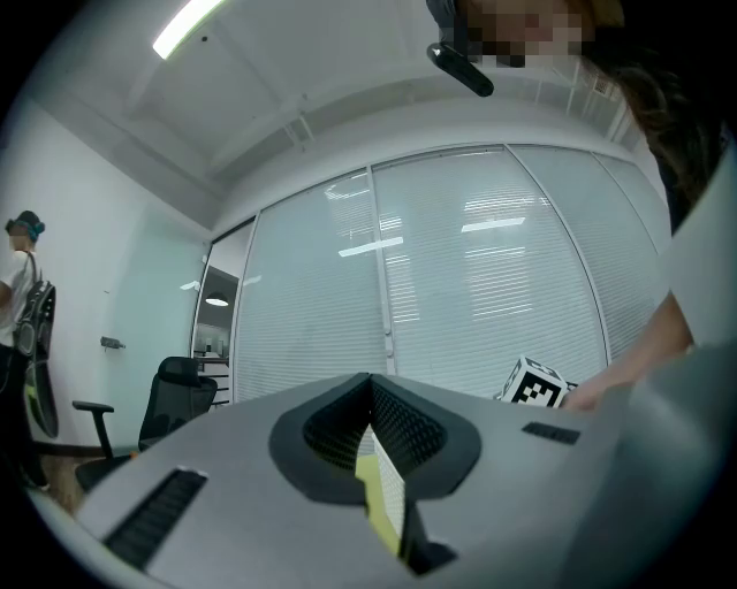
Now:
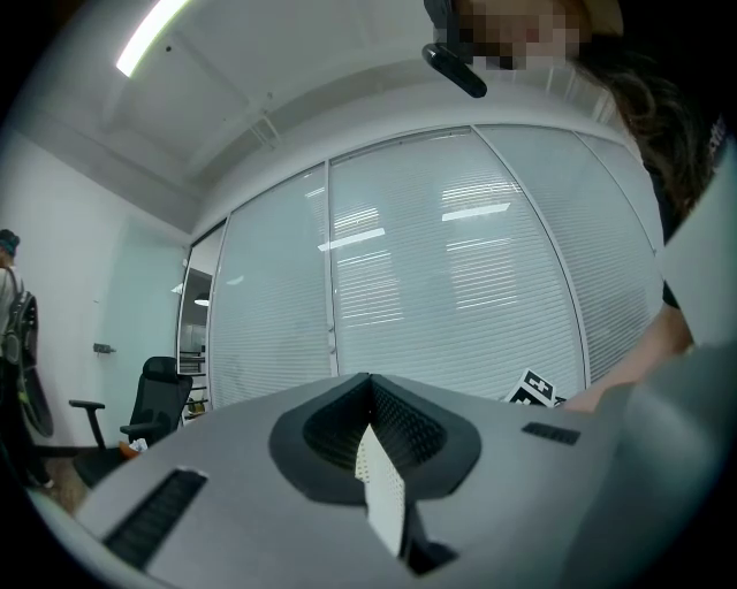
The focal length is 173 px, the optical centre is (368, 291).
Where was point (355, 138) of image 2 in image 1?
[395, 146]
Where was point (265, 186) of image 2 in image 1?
[301, 186]
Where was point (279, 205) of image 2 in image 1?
[319, 205]
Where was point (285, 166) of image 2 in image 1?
[321, 167]
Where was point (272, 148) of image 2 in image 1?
[303, 150]
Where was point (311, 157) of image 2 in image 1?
[350, 160]
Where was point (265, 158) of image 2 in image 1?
[296, 158]
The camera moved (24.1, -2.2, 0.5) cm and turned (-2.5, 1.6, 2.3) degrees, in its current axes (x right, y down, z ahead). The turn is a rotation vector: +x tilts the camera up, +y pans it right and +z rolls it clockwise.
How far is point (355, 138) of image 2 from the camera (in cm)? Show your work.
In image 1: (395, 146)
Lens distortion: too large to triangulate
Depth by eye ≈ 110.1 cm
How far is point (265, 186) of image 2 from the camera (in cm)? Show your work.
In image 1: (301, 186)
Lens distortion: too large to triangulate
Depth by eye ≈ 123.0 cm
